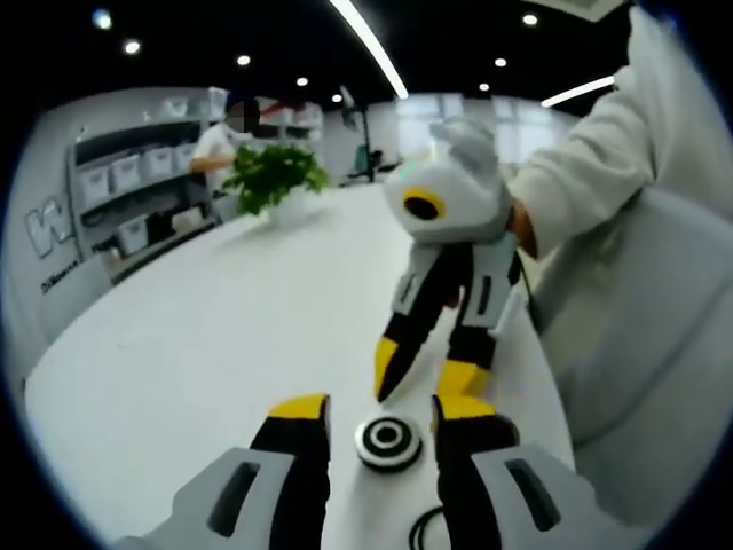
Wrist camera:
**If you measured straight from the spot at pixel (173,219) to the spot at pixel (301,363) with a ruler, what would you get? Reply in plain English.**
A straight line from the spot at pixel (173,219) to the spot at pixel (301,363) would be 239.6 cm long.

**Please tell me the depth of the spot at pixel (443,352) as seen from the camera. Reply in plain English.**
The camera sees the spot at pixel (443,352) at a depth of 21.8 cm.

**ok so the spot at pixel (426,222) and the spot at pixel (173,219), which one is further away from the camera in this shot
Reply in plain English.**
Of the spot at pixel (426,222) and the spot at pixel (173,219), the more distant from the viewpoint is the spot at pixel (173,219).

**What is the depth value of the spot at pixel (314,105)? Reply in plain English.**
Looking through the camera, the spot at pixel (314,105) is about 351.9 cm away.

